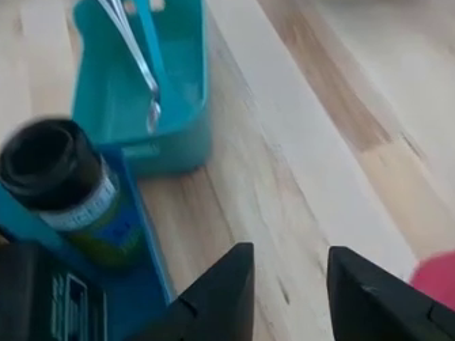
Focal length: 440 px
Query: Suppose a hand presses on the camera-view left side of the black-lidded jar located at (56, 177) and shoves it sideways; will the black-lidded jar go away from the gripper or toward the gripper?
Result: toward the gripper
Query: To separate the black-lidded jar from the gripper, is it good advice to move the black-lidded jar toward the camera image's left?
Result: yes
